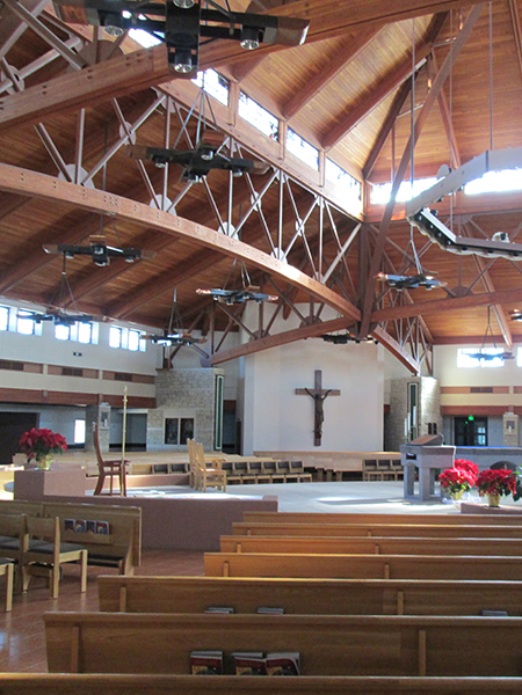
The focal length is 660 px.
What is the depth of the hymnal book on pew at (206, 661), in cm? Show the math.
Endpoints: (189, 662), (223, 662)
Real size ≈ 12.9 cm
Size in pixels = 223 − 189 = 34 px
Depth = focal length × real size ÷ size in pixels = 660 × 12.9 ÷ 34 = 250.4 cm
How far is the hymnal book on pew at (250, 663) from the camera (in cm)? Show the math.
Endpoints: (232, 663), (266, 663)
Real size ≈ 12.7 cm
Size in pixels = 266 − 232 = 34 px
Depth = focal length × real size ÷ size in pixels = 660 × 12.7 ÷ 34 = 246.5 cm
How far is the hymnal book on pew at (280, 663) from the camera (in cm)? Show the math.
Endpoints: (265, 663), (300, 663)
Real size ≈ 13.1 cm
Size in pixels = 300 − 265 = 35 px
Depth = focal length × real size ÷ size in pixels = 660 × 13.1 ÷ 35 = 247.0 cm
